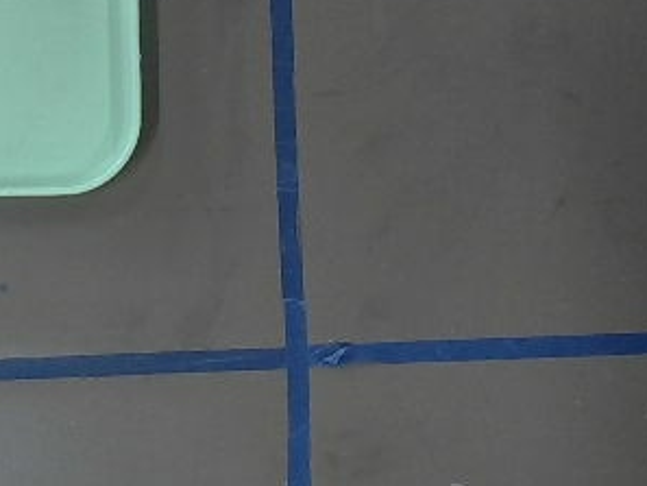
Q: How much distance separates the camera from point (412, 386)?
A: 0.472 meters
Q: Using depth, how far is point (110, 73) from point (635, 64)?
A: 0.241 meters
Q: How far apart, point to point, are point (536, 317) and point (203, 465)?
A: 0.169 meters
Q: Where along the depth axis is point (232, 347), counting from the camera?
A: 0.464 meters
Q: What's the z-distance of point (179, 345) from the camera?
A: 0.462 meters
